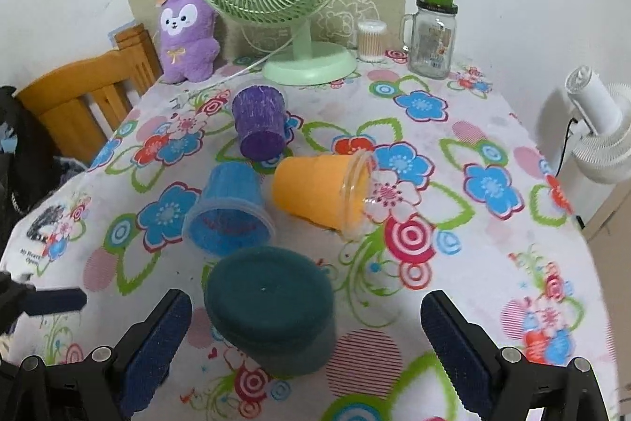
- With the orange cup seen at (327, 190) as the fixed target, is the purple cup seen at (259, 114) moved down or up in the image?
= down
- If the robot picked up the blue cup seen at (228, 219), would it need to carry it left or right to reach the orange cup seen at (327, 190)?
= right
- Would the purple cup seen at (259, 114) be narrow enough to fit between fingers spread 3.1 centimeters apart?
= No.
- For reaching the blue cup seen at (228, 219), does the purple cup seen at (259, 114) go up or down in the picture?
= down
